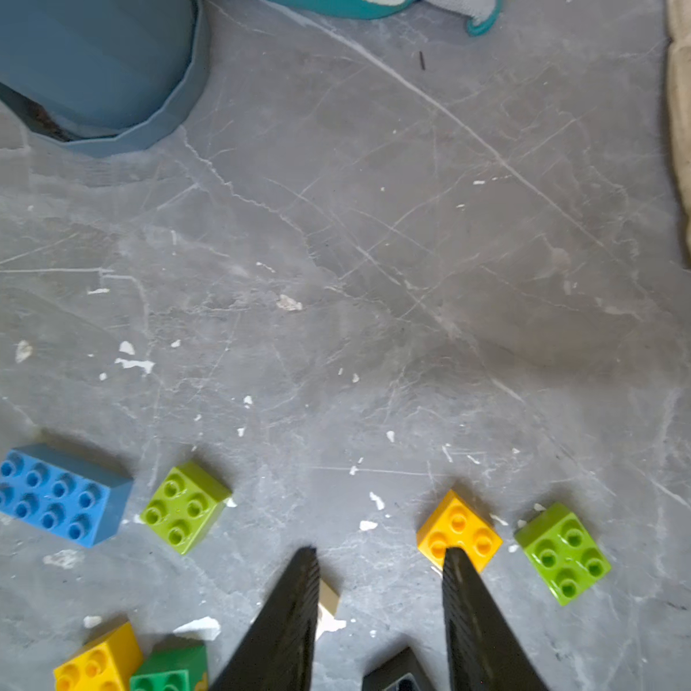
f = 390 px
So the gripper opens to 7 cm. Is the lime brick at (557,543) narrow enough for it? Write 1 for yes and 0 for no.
1
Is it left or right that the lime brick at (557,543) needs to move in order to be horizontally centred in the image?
left
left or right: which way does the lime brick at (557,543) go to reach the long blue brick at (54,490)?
left
